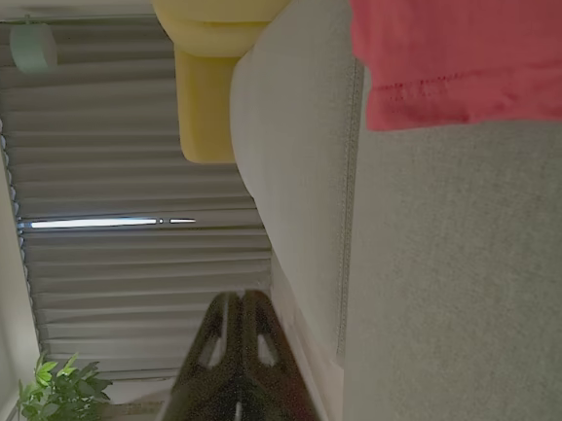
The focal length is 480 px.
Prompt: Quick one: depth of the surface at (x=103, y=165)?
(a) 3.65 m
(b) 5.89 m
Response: (a)

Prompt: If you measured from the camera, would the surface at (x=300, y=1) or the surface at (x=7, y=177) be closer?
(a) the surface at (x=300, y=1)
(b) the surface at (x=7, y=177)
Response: (a)

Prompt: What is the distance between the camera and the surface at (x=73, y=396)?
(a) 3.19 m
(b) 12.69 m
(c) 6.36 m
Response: (a)

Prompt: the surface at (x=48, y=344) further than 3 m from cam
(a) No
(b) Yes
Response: (b)

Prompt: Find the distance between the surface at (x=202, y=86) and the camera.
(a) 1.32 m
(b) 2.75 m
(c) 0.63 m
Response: (b)

